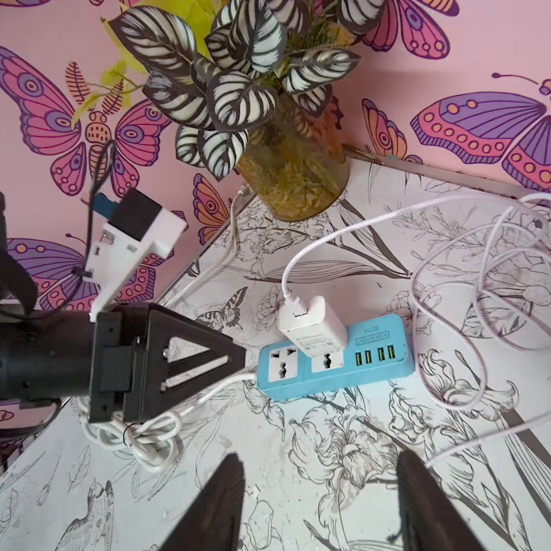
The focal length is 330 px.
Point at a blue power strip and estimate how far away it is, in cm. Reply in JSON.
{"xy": [376, 358], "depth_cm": 30.2}
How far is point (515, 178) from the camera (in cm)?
39.0
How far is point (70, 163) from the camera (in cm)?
45.9
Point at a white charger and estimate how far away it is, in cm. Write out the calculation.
Location: (312, 325)
Edge pixels: (292, 341), (333, 311)
Span in pixels = √((333 - 292)² + (341 - 311)²) = 51 px
Real span ≈ 4.7 cm
Depth = focal length × real span / span in pixels = 330 × 4.7 / 51 = 30.4 cm
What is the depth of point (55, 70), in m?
0.414
